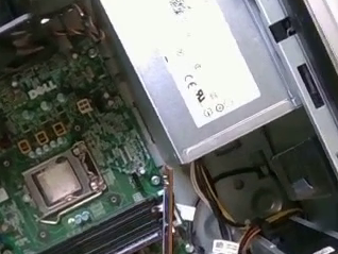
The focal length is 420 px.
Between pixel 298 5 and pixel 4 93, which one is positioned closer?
pixel 298 5

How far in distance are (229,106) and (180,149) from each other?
0.039 meters

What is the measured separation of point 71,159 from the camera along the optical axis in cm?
38.5

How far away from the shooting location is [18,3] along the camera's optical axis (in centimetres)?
26.0

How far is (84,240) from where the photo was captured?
0.378m

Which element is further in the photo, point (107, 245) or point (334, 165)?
point (107, 245)

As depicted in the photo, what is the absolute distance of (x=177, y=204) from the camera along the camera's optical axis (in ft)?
1.324

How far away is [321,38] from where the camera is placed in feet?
0.824

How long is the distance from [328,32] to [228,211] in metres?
0.198

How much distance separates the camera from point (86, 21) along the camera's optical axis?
0.343 meters

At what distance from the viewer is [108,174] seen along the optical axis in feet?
1.279

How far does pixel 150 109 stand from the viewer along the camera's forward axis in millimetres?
288

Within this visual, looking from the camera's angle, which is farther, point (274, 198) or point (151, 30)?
point (274, 198)

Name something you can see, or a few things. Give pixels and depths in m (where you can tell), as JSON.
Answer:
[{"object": "ram", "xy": [166, 228]}, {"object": "processor", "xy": [57, 187], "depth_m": 0.381}]

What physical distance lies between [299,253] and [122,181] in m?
0.173

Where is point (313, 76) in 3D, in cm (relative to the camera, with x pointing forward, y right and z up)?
(25.4, 8.3, 2.8)

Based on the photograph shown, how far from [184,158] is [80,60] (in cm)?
18.6

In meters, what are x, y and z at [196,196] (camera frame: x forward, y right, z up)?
(0.402, 0.026, -0.067)
